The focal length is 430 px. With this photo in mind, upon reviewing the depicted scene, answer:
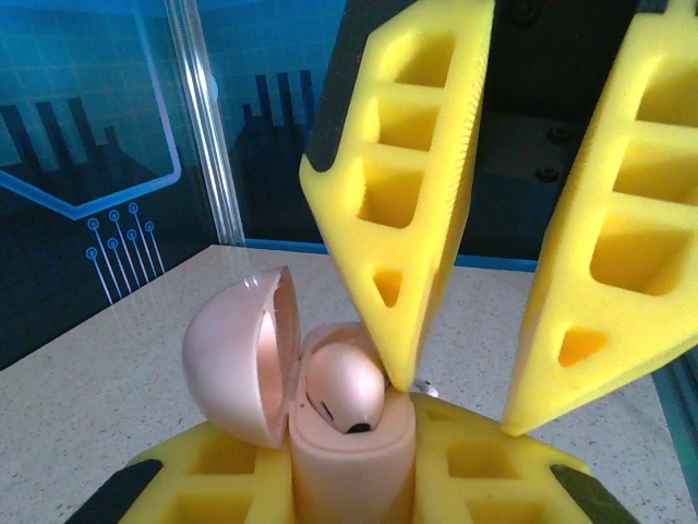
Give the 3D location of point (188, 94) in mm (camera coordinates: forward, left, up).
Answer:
(750, 286, 297)

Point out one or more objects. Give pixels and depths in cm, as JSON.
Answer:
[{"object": "charging case", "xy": [351, 459], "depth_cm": 5.7}, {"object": "lid", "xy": [235, 355], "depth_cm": 5.9}]

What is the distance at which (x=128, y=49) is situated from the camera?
647mm

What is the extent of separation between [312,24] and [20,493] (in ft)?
2.210

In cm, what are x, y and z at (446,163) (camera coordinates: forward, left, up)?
(6.4, -1.5, 1.5)

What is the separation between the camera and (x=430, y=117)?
0.068 metres

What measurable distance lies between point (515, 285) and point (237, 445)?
573 millimetres

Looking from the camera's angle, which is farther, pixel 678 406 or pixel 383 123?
pixel 678 406

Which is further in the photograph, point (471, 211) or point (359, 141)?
point (471, 211)

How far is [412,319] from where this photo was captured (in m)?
0.062

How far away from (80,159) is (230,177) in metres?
0.277

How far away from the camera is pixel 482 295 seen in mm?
571

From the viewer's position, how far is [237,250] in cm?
80.5

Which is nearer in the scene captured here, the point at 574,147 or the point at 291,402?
the point at 291,402

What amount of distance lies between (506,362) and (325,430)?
0.423 meters

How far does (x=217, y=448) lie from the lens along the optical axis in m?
0.067

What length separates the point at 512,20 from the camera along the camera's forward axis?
0.090m

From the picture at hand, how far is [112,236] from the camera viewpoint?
25.62 inches
